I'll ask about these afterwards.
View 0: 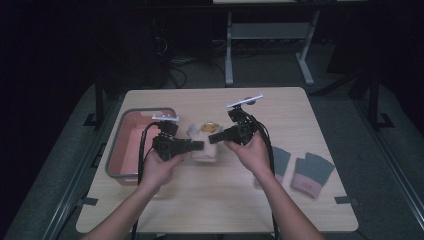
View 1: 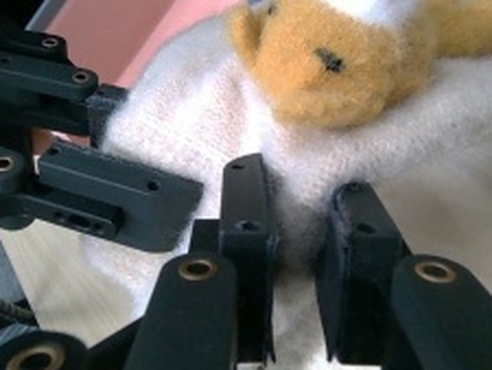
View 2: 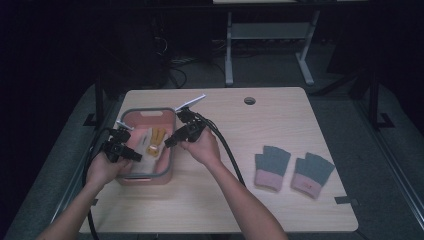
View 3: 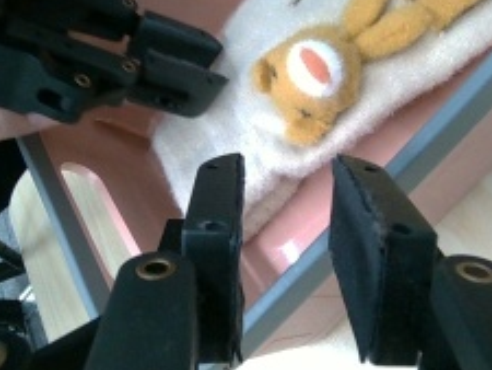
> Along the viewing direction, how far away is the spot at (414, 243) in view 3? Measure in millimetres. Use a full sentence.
Measured from the camera, the spot at (414, 243) in view 3 is 72 millimeters away.
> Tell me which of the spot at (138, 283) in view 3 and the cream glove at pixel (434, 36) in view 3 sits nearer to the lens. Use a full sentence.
Of the spot at (138, 283) in view 3 and the cream glove at pixel (434, 36) in view 3, the lower depth value goes to the spot at (138, 283) in view 3.
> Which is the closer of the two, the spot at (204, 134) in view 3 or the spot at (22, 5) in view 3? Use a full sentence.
Of the spot at (204, 134) in view 3 and the spot at (22, 5) in view 3, nearest the camera position is the spot at (22, 5) in view 3.
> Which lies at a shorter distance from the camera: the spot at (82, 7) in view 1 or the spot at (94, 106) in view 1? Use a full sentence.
Looking at the spot at (82, 7) in view 1 and the spot at (94, 106) in view 1, the camera sits closer to the spot at (94, 106) in view 1.
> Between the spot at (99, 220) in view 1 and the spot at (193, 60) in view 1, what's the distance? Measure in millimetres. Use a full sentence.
From the spot at (99, 220) in view 1 to the spot at (193, 60) in view 1 it is 54 millimeters.
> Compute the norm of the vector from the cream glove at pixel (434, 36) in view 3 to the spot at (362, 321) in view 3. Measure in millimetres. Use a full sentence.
The Euclidean distance from the cream glove at pixel (434, 36) in view 3 to the spot at (362, 321) in view 3 measures 140 millimeters.
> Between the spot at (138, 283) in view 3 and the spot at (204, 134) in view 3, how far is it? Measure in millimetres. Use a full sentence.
The Euclidean distance from the spot at (204, 134) in view 3 to the spot at (138, 283) in view 3 measures 164 millimeters.
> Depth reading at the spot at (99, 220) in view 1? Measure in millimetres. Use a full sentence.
Judging by eye, the spot at (99, 220) in view 1 is 122 millimeters from the camera.
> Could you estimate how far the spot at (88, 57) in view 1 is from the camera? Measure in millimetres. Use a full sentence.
Measured from the camera, the spot at (88, 57) in view 1 is 385 millimeters away.
